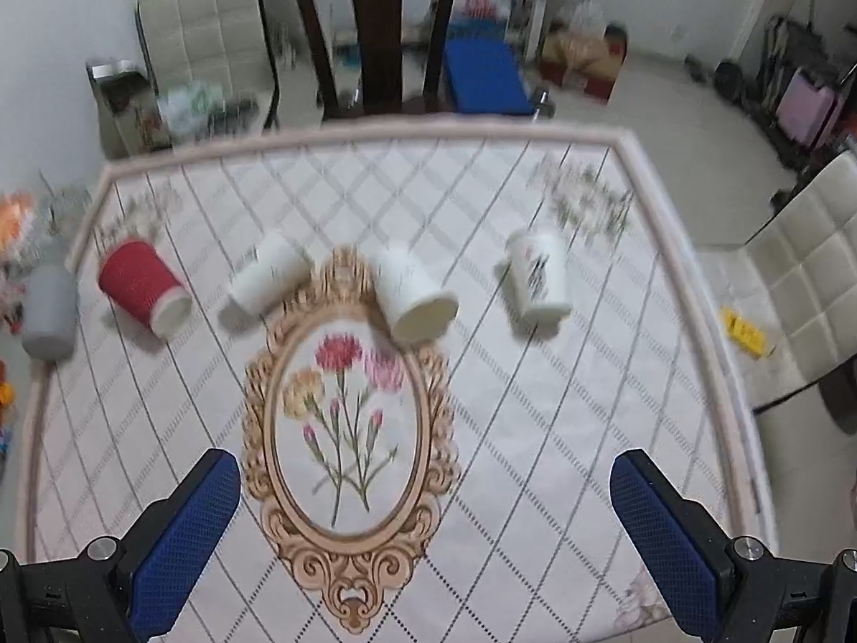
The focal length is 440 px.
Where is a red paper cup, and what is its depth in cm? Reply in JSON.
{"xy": [135, 276], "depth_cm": 41.9}
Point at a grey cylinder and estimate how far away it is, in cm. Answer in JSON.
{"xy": [52, 289], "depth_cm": 41.5}
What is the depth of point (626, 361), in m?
0.47
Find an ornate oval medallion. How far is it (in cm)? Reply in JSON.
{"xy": [350, 455], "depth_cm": 41.7}
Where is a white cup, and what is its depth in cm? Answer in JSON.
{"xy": [418, 309], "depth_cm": 42.1}
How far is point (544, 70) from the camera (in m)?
1.87
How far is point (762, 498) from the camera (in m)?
0.39
